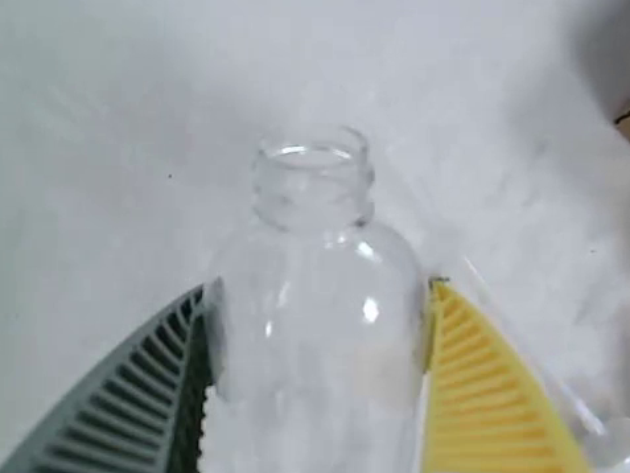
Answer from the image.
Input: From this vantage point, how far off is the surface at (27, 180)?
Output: 19.7 cm
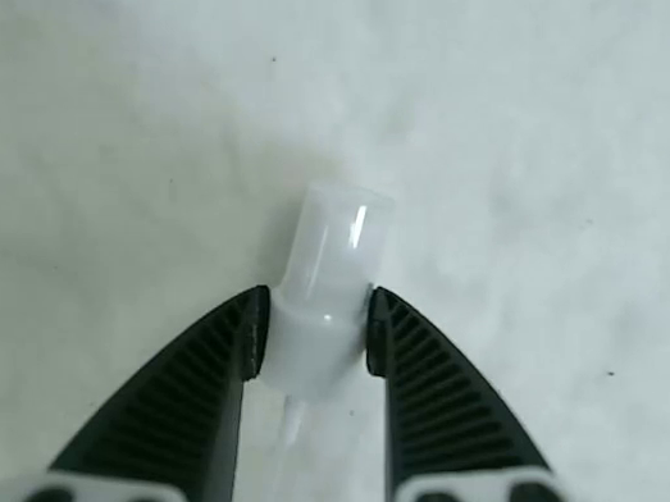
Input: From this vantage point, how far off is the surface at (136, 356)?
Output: 14.8 cm
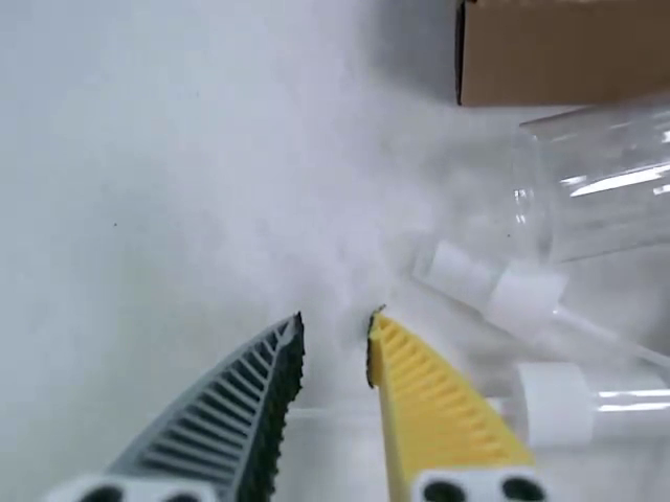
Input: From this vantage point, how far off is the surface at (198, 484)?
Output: 7.4 cm
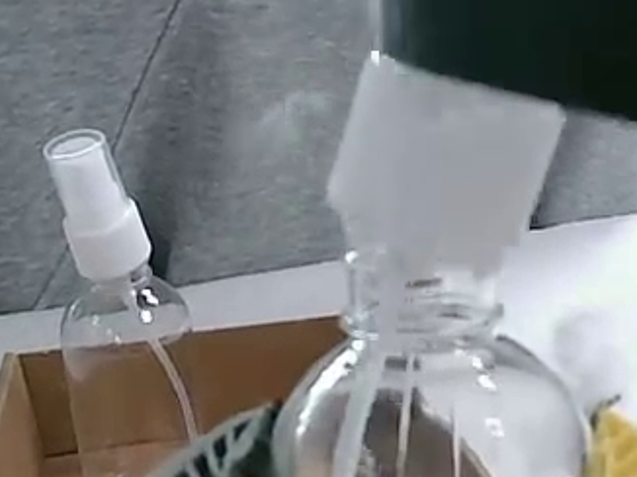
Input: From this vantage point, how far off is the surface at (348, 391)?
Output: 10.4 cm
